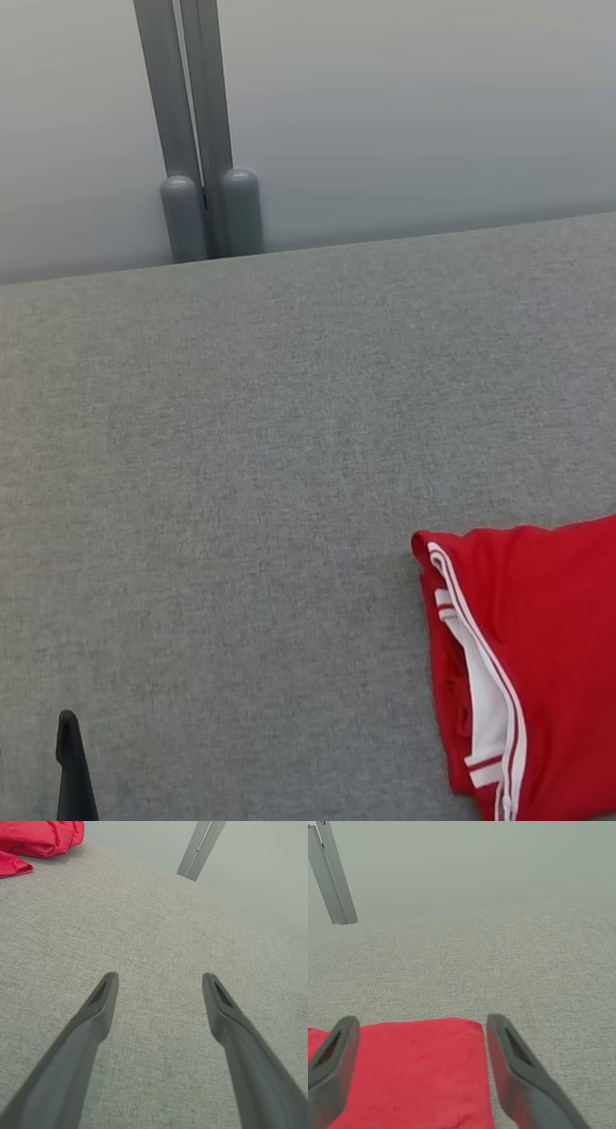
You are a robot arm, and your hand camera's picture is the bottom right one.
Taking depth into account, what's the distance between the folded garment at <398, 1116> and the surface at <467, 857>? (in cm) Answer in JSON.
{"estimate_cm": 64.4}
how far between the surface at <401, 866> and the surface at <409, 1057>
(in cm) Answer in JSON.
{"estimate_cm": 60.7}
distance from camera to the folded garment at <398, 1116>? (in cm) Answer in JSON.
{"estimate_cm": 18.5}
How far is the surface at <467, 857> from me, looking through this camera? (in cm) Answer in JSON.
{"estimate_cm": 72.8}
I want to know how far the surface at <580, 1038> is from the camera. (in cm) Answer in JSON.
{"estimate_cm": 26.1}
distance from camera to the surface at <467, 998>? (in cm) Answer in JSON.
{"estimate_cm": 30.3}
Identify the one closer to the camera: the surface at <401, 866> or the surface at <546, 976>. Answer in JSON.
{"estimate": "surface at <546, 976>"}
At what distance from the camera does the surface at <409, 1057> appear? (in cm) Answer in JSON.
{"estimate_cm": 22.0}
